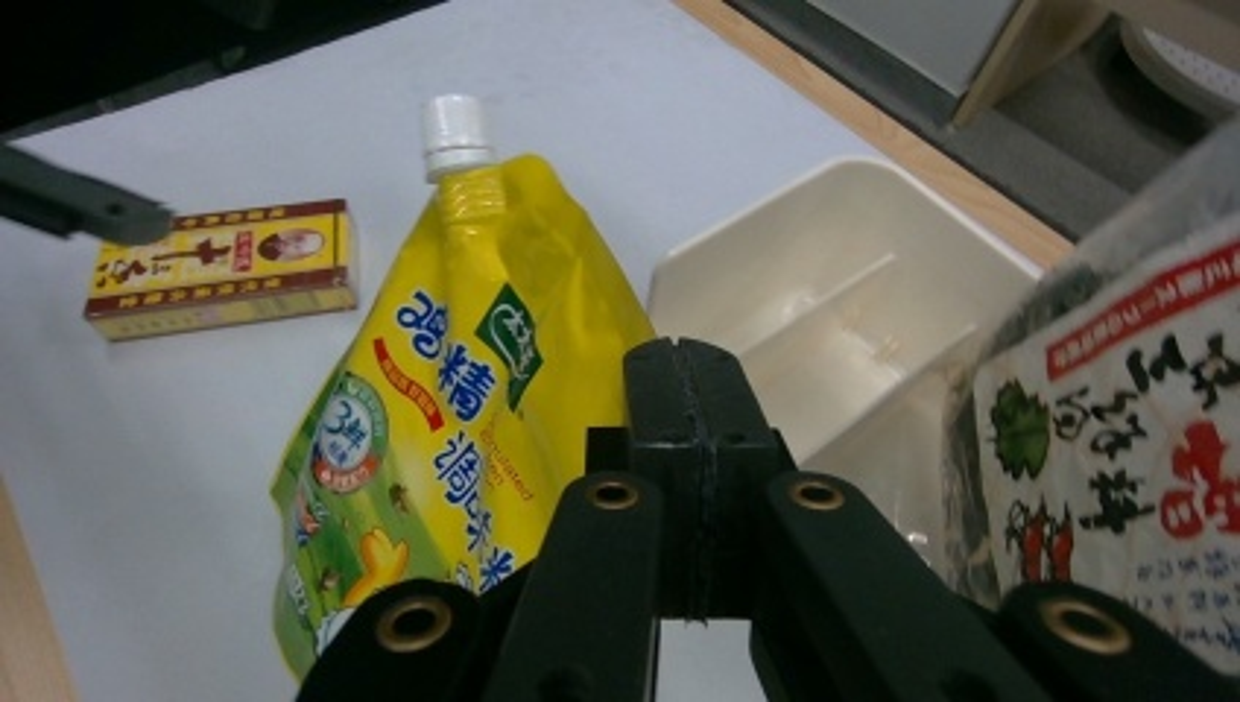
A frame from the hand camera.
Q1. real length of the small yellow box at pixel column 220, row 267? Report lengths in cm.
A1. 12.4 cm

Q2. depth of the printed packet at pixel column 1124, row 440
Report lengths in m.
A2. 0.167 m

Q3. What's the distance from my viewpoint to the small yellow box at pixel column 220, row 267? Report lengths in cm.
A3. 31.3 cm

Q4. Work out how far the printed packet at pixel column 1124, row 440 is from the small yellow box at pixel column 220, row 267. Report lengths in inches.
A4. 14.5 in

